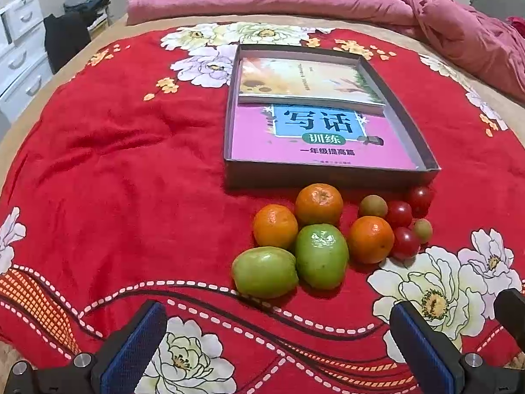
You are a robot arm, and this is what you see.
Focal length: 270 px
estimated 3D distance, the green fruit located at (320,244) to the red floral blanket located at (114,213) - 7.6 inches
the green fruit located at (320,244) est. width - 1.6 inches
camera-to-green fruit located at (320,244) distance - 8.1 inches
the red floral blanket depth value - 8.7 inches
